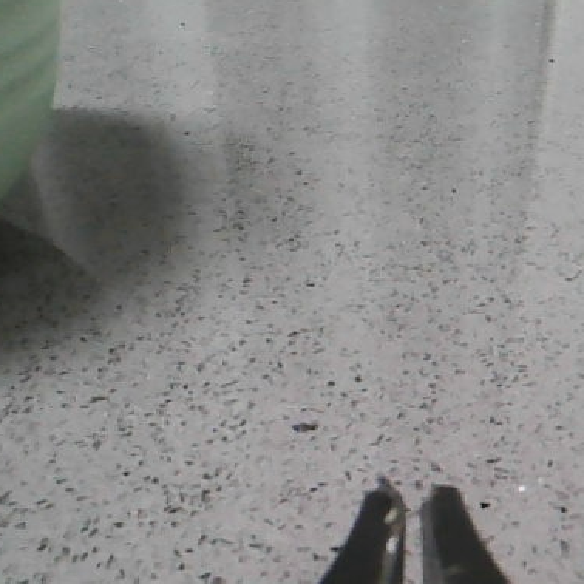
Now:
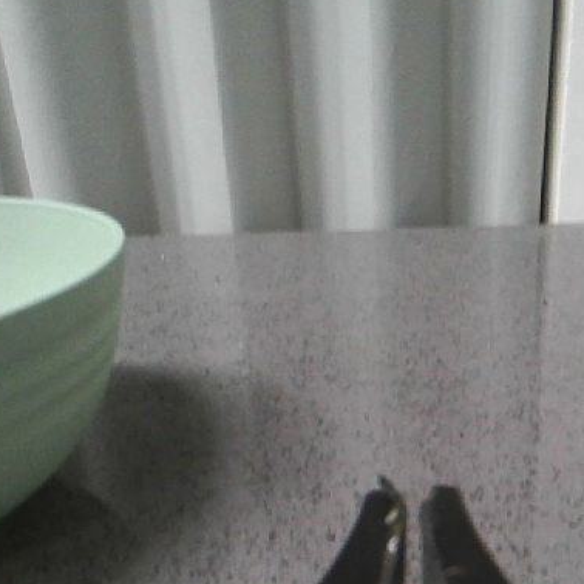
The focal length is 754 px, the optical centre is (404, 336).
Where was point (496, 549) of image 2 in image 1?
[488, 300]
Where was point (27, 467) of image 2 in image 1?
out of view
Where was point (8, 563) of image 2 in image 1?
out of view
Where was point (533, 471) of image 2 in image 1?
[530, 228]
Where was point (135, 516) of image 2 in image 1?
[95, 257]
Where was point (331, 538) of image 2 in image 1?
[310, 285]
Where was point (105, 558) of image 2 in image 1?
[63, 296]
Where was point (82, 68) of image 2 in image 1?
out of view
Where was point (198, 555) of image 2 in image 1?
[165, 296]
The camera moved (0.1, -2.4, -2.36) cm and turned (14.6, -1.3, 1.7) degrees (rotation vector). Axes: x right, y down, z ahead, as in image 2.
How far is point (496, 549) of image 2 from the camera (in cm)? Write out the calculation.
Match in image 1: (488, 300)
Lens distortion: small
Corrected for the turn = (488, 300) rotated by (-14.6, 1.3, -1.7) degrees = (509, 492)
Disparity in y = 492 - 549 = -57 px
Pixels from centre = 492 - 336 = 156 px
Depth = (focal length * move down - pixels from centre * move ahead) / disparity = (754 * (-2.4) - 156 * (-2.36)) / (-57) = (-1809.6 - (-368.16)) / (-57) = -1441.44 / (-57) = 25.3 cm
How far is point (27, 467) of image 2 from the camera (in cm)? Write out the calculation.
Match in image 1: out of view, so can't triangulate
Depth by eye: about 23.1 cm
